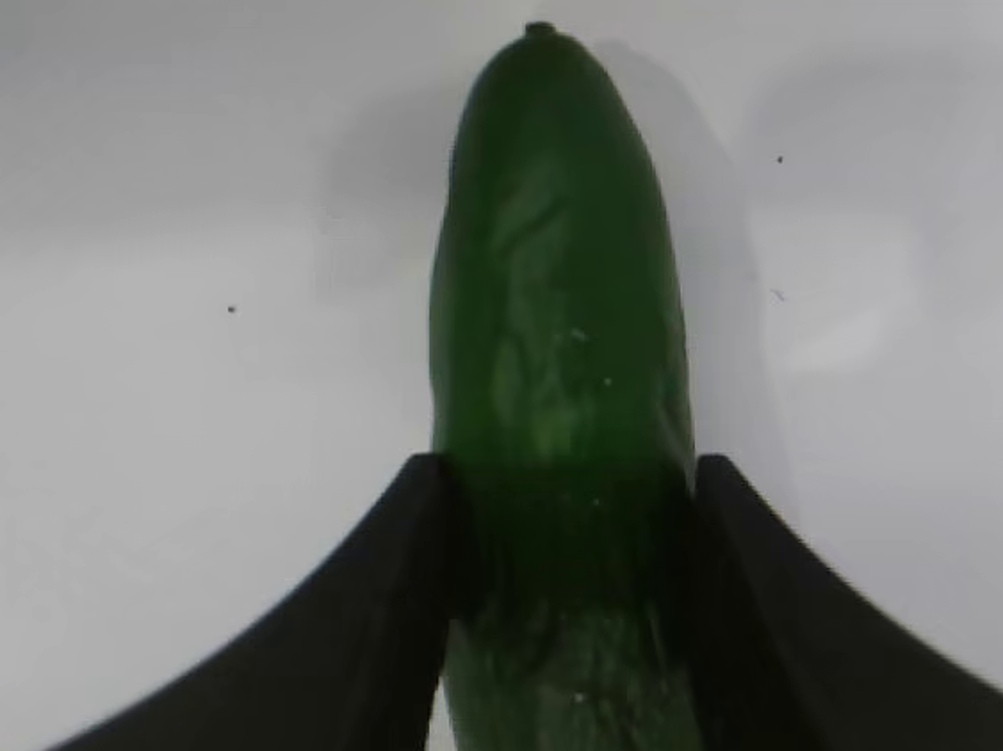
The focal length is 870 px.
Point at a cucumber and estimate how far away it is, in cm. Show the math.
Pixel: (560, 371)
Edge pixels: (435, 414), (688, 403)
Size in pixels = √((688 - 435)² + (414 - 403)²) = 253 px
Actual size ≈ 3.3 cm
Depth = focal length × actual size / size in pixels = 870 × 3.3 / 253 = 11.3 cm
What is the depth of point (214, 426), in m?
0.15
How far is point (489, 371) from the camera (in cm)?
10.8
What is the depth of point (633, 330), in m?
0.11
